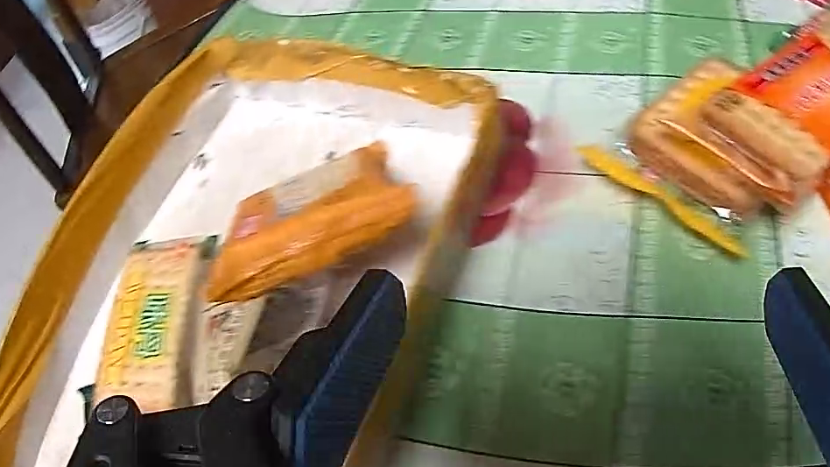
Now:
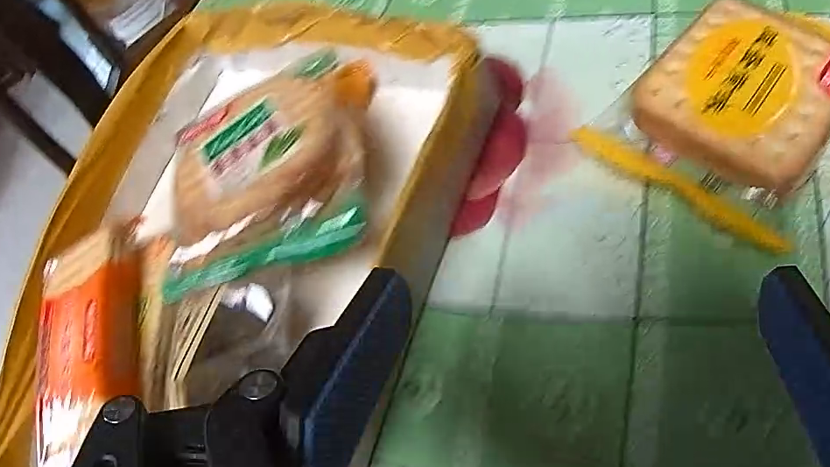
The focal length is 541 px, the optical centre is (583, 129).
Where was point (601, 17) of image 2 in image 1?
[598, 75]
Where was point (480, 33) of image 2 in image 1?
[493, 81]
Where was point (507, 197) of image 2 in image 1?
[517, 216]
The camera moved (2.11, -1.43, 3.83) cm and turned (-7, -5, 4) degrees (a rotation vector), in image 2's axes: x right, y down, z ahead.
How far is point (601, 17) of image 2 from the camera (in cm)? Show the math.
In image 1: (598, 75)
Lens distortion: small
Corrected for the turn = (598, 75) rotated by (7, 5, -4) degrees = (640, 4)
Disparity in x = 640 − 601 = 39 px
Pixels from centre = 640 − 583 = 57 px
Depth = (focal length × move right − pixels from centre × move ahead) / disparity = (541 × 2.11 − 57 × 3.83) / 39 = (1141.51 − 218.31) / 39 = 923.2 / 39 = 23.7 cm
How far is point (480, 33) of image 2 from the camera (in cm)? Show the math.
In image 1: (493, 81)
Lens distortion: small
Corrected for the turn = (493, 81) rotated by (7, 5, -4) degrees = (534, 19)
Disparity in x = 534 − 480 = 54 px
Pixels from centre = 534 − 583 = -49 px
Depth = (focal length × move right − pixels from centre × move ahead) / disparity = (541 × 2.11 − (-49) × 3.83) / 54 = (1141.51 − (-187.67)) / 54 = 1329.18 / 54 = 24.6 cm
